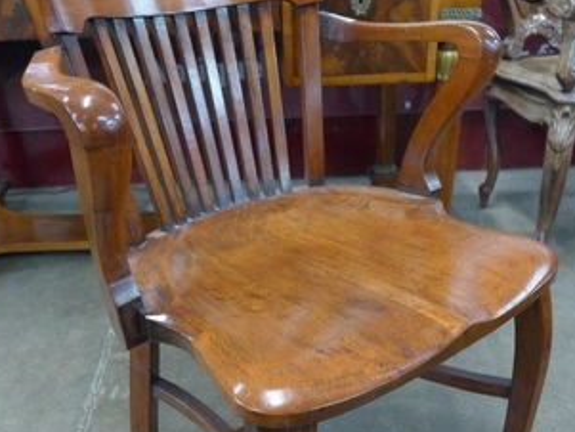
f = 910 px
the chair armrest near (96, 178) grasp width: 0.06 m
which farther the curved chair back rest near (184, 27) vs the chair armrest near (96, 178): the curved chair back rest
